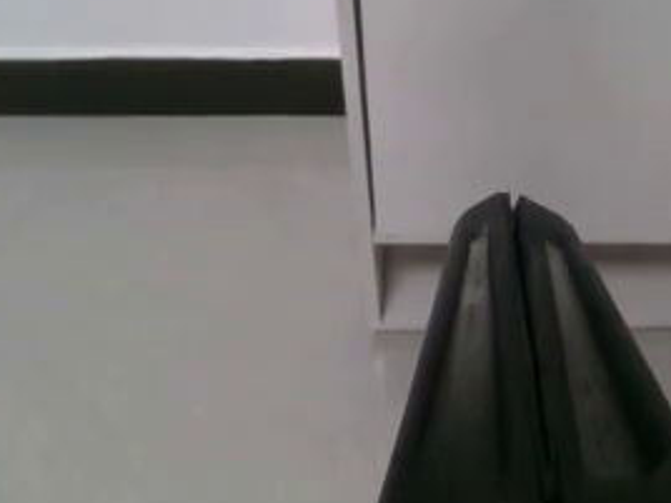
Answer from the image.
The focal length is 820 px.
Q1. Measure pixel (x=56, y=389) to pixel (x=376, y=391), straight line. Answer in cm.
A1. 22.4 centimetres.

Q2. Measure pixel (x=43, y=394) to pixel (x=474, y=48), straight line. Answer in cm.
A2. 39.7 centimetres.

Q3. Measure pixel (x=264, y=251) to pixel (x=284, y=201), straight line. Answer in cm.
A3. 4.8 centimetres.

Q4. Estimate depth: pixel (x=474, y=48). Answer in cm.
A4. 38.2 centimetres.

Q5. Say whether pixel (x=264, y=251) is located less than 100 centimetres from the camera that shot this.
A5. Yes.

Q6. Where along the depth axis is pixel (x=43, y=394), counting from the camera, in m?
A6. 0.603 metres.

